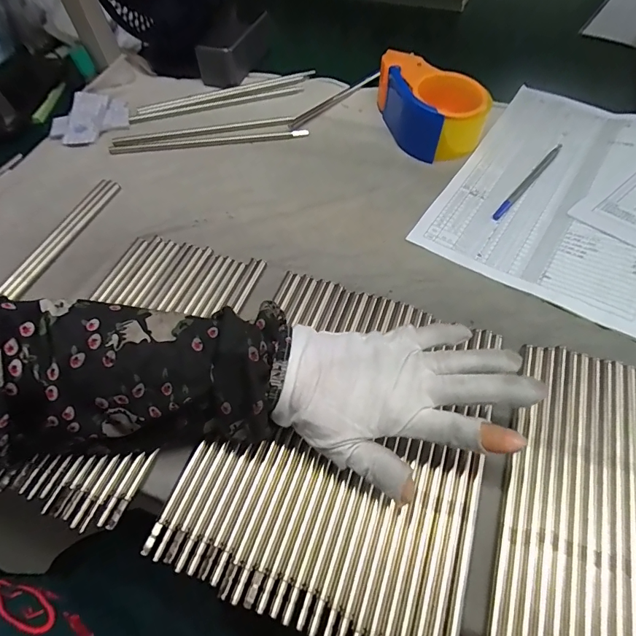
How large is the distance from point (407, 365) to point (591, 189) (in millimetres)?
312

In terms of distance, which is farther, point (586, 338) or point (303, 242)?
point (303, 242)

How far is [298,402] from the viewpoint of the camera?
0.823 ft

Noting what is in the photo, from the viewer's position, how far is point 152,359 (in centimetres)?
24.1

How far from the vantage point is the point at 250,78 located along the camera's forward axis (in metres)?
0.590

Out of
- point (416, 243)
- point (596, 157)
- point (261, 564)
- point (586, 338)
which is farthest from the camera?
point (596, 157)

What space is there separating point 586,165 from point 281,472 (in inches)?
17.46

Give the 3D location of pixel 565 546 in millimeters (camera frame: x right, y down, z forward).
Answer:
(150, 138, 248)

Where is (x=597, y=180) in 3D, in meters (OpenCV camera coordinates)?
(0.290, -0.142, 0.424)

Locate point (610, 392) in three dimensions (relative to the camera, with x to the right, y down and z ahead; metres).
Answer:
(0.214, 0.055, 0.301)

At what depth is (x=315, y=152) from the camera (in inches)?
19.03

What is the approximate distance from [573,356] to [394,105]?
0.341 meters

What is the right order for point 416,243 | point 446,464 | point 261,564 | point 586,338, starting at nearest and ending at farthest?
point 261,564
point 446,464
point 586,338
point 416,243

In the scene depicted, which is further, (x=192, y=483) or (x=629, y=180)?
(x=629, y=180)

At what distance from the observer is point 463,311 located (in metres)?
0.350

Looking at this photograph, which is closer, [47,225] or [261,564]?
[261,564]

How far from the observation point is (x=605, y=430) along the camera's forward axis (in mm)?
286

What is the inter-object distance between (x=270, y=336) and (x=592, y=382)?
243 millimetres

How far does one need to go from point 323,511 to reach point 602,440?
0.198 m

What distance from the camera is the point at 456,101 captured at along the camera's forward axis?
0.447 m

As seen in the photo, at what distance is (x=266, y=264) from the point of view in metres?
0.389

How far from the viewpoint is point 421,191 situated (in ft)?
1.430

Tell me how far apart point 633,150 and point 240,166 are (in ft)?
1.424
